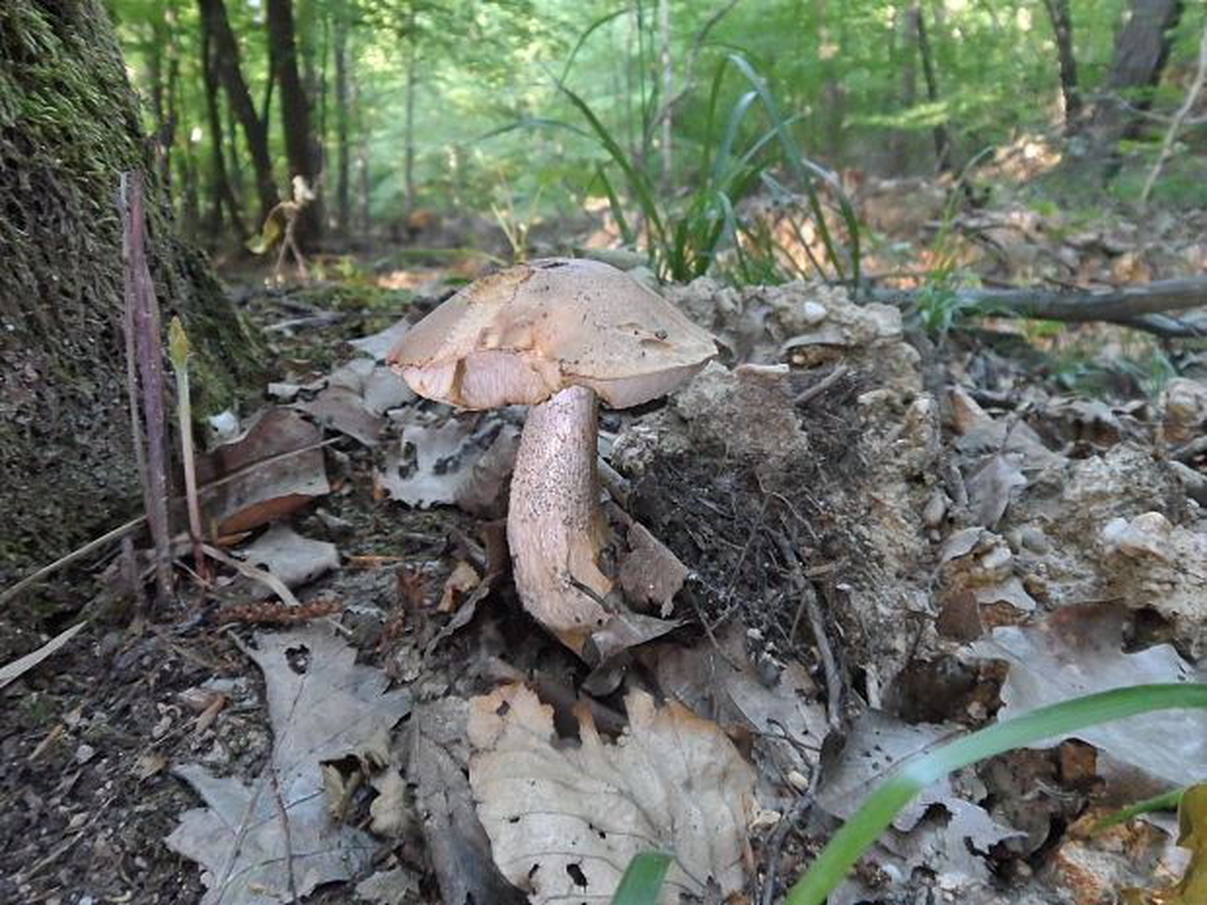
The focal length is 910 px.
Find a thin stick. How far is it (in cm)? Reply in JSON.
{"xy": [146, 374], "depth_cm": 28.6}
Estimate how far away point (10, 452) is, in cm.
28.8
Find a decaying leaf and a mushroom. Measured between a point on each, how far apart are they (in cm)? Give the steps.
Decaying leaf: at (746, 697), depth ≈ 27.2 cm
Mushroom: at (559, 380), depth ≈ 25.7 cm
Difference across the image ≈ 10.8 cm
Depth difference = 27.2 - 25.7 = 1.5 cm
Distance = √(difference across the image² + depth difference²) = √(10.8² + 1.5²) = 10.9 cm
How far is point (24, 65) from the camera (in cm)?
29.2
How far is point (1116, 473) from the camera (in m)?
0.32
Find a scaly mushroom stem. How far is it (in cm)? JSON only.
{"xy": [559, 516], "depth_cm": 29.5}
